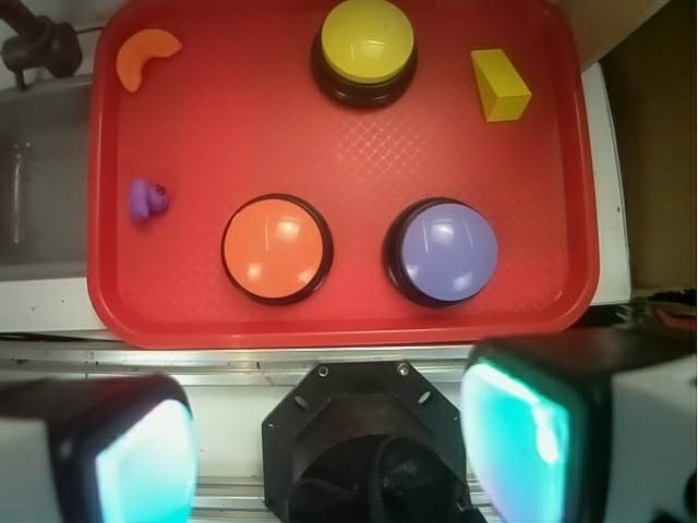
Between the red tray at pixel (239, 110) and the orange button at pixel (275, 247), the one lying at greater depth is the red tray.
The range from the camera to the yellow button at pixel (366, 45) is 27.7 cm.
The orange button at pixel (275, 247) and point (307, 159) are 9.2 cm apart.
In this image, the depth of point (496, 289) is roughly 30.3 cm.
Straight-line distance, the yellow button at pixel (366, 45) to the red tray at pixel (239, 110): 12.0 cm.
